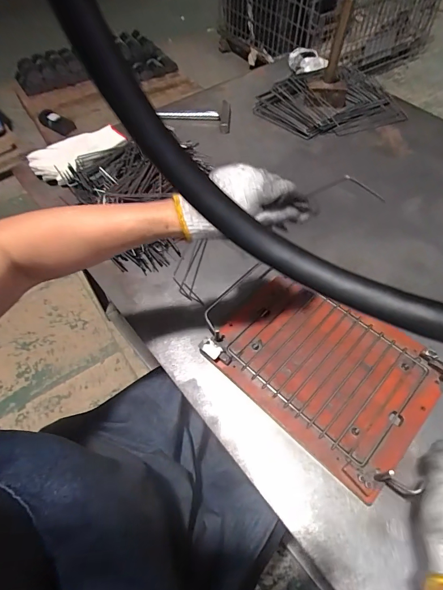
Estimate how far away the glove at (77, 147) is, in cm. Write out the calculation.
Endpoints: (34, 174), (126, 137)
Real size ~ 22.1 cm
Apparent size = sqrt((126 - 34)**2 + (174 - 137)**2) = 99 px
Focal length ~ 350 px
Depth = focal length * real size / apparent size = 350 * 22.1 / 99 = 78.1 cm
